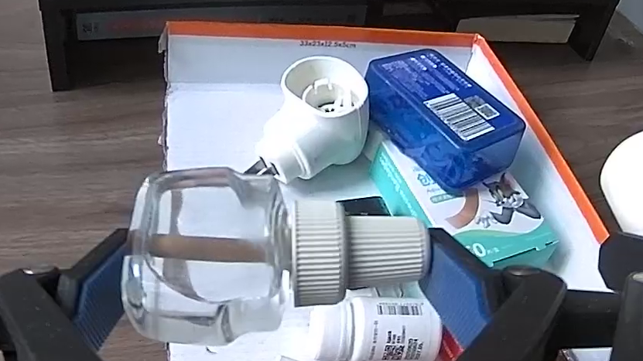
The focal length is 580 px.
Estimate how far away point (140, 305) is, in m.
0.123
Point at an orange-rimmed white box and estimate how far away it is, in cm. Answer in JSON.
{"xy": [225, 71], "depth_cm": 40.1}
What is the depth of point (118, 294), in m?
0.122
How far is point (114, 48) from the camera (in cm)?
43.1
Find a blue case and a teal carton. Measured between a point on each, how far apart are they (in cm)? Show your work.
Blue case: pixel (444, 120), depth ≈ 30.4 cm
Teal carton: pixel (496, 221), depth ≈ 29.4 cm
Offset in the image plane ≈ 6.2 cm
Depth offset = 30.4 − 29.4 = 1.0 cm
Distance = √(offset in the image plane² + depth offset²) = √(6.2² + 1.0²) = 6.3 cm
